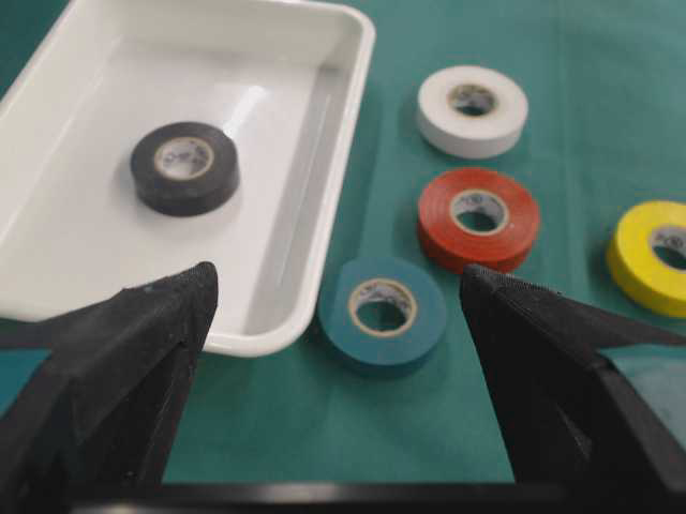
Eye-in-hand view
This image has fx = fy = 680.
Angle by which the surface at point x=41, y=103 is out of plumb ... 19 degrees
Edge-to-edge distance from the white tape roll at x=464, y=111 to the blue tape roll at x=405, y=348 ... 0.11 m
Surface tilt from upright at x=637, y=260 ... 88 degrees
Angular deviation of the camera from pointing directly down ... 36 degrees
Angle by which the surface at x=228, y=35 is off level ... 72 degrees
